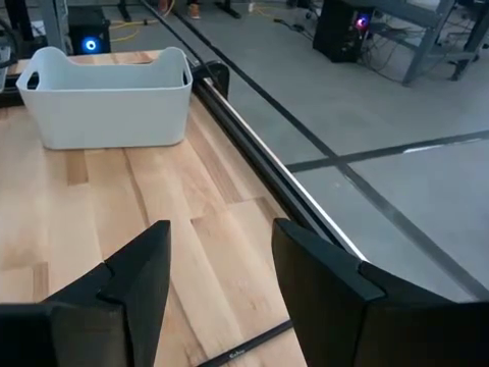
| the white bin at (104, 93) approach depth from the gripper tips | 0.274 m |
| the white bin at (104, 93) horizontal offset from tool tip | left 0.114 m |
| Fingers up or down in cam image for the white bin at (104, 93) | up |
